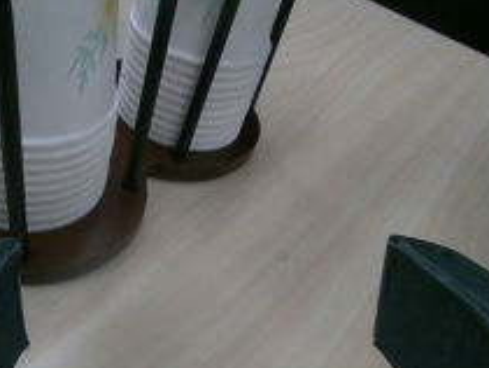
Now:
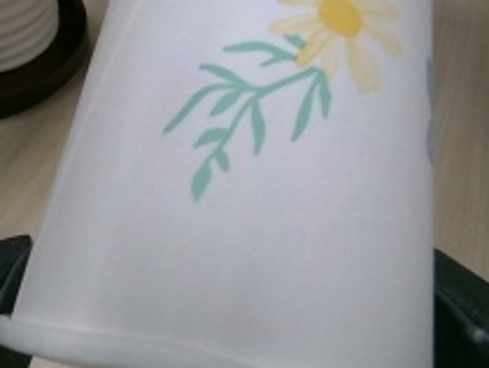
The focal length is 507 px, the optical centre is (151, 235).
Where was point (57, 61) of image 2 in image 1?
[232, 155]
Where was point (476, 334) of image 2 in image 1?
on the gripper
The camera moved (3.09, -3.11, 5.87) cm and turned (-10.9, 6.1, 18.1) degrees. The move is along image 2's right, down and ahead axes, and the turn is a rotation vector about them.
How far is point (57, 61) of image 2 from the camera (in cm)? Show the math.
In image 1: (232, 155)
Lens distortion: small
Corrected for the turn = (232, 155) rotated by (10.9, -6.1, -18.1) degrees = (135, 40)
Shift in x = 135 - 57 = 78 px
Pixels from centre = 135 - 151 = -16 px
Depth = (focal length * move right - pixels from centre * move ahead) / shift = (507 * 3.09 - (-16) * 5.87) / 78 = (1566.63 - (-93.92)) / 78 = 1660.55 / 78 = 21.3 cm
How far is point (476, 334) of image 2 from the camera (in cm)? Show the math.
In image 1: it moves with the camera, so can't triangulate
Depth by eye: about 6.1 cm
